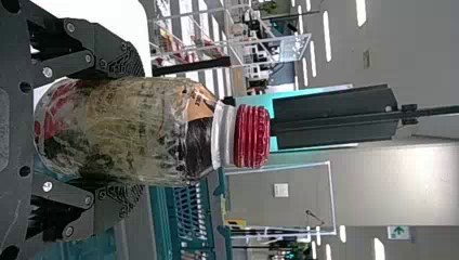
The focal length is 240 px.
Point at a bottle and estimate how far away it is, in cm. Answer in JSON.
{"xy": [131, 130], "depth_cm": 12.5}
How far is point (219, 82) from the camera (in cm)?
539.8
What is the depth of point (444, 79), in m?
2.192
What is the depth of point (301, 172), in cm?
218.5
